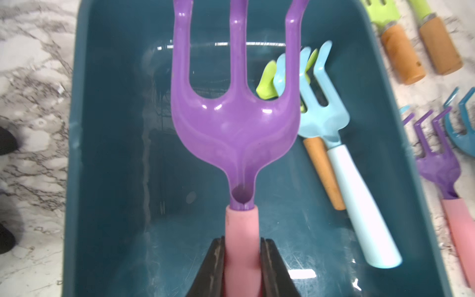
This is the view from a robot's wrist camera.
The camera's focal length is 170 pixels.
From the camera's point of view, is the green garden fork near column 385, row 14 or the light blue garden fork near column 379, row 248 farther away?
The green garden fork.

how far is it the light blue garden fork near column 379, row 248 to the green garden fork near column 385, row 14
~32.7 centimeters.

